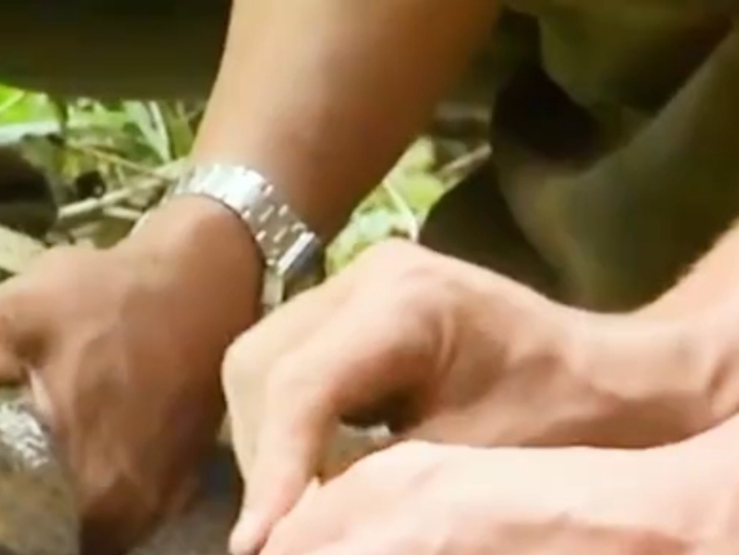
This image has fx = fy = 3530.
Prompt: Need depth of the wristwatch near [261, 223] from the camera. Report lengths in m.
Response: 1.33 meters

